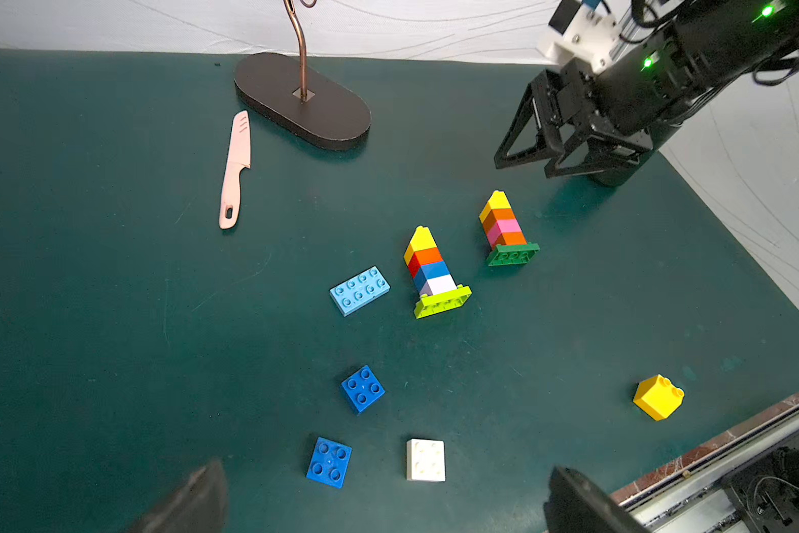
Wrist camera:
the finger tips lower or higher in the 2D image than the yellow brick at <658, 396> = Lower.
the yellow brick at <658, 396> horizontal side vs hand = Right.
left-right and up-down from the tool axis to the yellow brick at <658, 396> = Right: 307 mm, then down: 181 mm.
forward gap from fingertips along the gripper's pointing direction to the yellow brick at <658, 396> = 233 mm.
